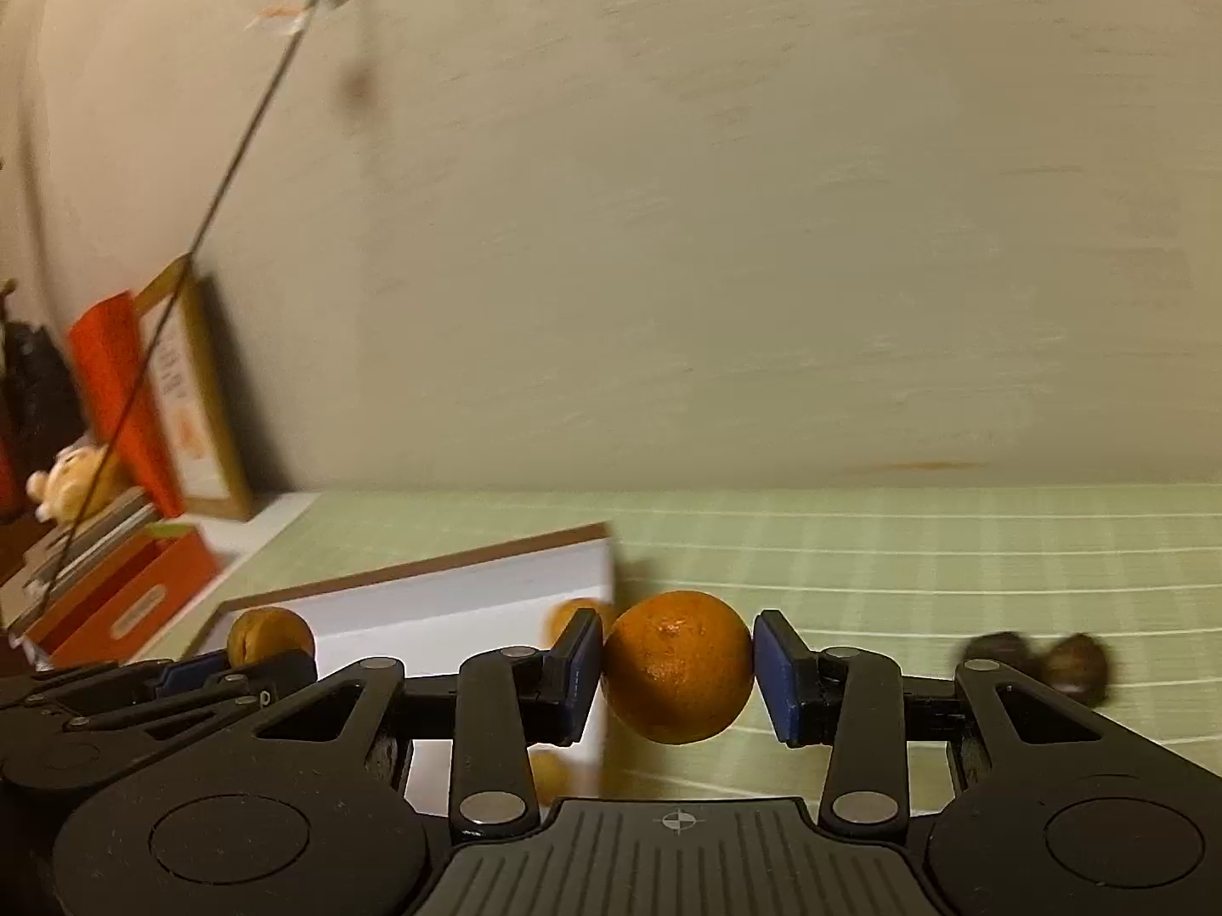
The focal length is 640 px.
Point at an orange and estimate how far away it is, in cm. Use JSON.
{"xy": [677, 657], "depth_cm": 12.6}
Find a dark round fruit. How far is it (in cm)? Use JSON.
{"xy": [1078, 661], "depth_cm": 22.6}
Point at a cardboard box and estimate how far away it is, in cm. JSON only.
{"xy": [432, 614], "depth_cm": 40.3}
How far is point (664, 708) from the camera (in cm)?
12.5
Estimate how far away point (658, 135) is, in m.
0.382
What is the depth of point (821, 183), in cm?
36.3
